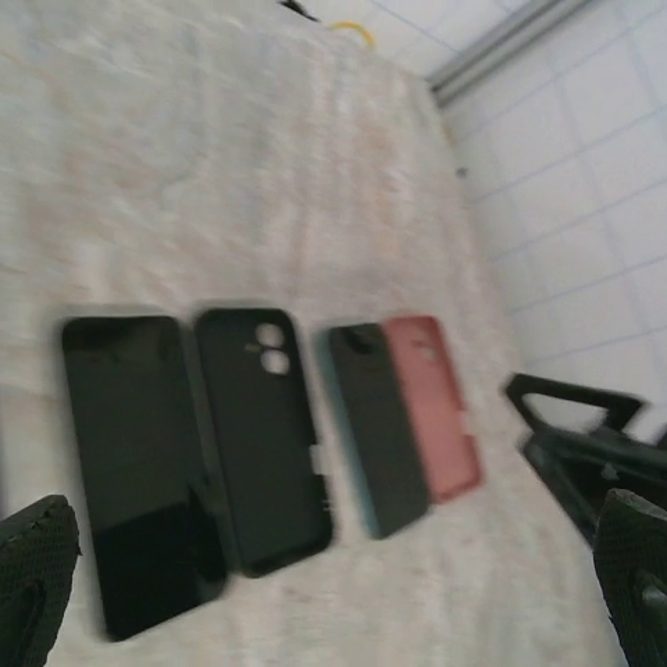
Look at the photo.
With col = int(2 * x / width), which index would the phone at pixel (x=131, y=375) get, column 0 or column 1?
Column 0.

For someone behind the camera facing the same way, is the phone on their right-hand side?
No.

